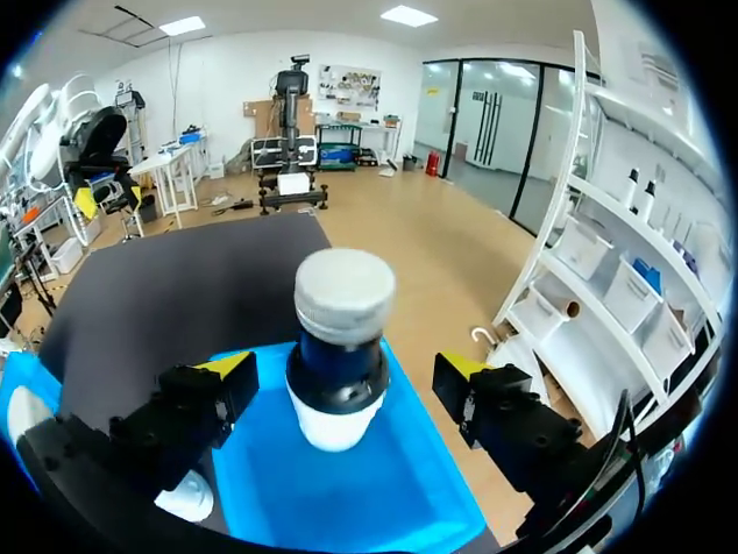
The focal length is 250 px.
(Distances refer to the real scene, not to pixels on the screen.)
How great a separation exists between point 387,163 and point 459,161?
126.8 cm

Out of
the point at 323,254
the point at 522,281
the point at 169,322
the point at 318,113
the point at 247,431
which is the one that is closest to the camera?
the point at 323,254

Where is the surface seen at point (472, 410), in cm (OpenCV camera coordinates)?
(3.6, 4.6, 7.1)

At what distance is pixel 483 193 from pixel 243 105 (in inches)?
152.99

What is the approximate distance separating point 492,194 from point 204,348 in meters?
3.71

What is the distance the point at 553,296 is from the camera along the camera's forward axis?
1.00 m

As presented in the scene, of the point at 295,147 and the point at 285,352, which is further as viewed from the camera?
the point at 295,147

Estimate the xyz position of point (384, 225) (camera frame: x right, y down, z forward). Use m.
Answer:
(0.148, -0.483, 2.265)

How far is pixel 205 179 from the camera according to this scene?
2981 millimetres

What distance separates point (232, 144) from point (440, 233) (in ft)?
10.97

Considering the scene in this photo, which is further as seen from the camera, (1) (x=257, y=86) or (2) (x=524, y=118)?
(1) (x=257, y=86)

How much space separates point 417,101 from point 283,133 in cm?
321.1

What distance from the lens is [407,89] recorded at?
3.54 metres

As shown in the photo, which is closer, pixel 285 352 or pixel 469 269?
pixel 285 352

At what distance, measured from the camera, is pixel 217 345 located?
10.68 inches

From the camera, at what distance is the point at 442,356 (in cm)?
9.9

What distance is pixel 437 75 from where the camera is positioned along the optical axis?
125.20 inches

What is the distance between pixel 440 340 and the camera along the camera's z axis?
1312 millimetres

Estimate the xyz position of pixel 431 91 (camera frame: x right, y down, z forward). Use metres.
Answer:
(1.191, -3.368, 3.450)

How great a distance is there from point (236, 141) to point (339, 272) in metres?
4.14

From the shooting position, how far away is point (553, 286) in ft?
3.50

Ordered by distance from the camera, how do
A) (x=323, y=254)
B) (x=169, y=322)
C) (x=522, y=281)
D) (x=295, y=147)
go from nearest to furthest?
(x=323, y=254) < (x=169, y=322) < (x=522, y=281) < (x=295, y=147)

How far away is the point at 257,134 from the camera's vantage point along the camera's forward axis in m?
2.96
